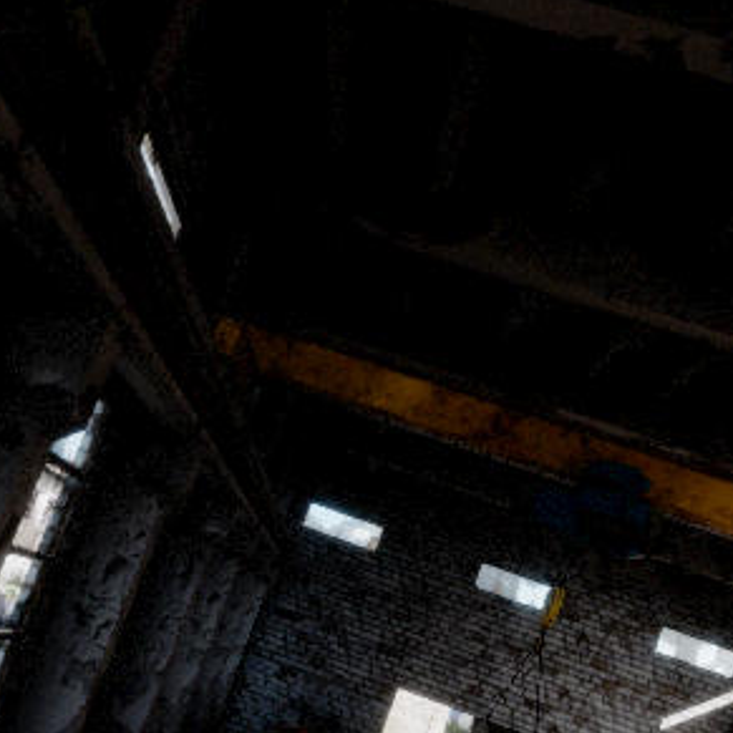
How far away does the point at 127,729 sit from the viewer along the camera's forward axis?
1316cm

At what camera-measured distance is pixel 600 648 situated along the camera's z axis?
89.0 feet

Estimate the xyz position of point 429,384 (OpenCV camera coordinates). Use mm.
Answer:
(901, 371, 12299)

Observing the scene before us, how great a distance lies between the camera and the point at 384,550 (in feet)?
91.5

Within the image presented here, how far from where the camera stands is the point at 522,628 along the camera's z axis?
2721 centimetres

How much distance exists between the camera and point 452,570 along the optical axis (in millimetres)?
27763

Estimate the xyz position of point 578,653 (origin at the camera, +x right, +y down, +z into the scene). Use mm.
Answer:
(7213, 9953, 27026)

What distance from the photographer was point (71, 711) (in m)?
9.18

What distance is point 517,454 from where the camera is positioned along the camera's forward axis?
11.9m

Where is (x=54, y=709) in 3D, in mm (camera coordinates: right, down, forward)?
(-3907, 4295, 9181)

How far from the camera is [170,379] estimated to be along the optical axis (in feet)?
27.1

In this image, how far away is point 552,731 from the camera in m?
26.1

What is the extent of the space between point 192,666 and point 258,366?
30.5 feet
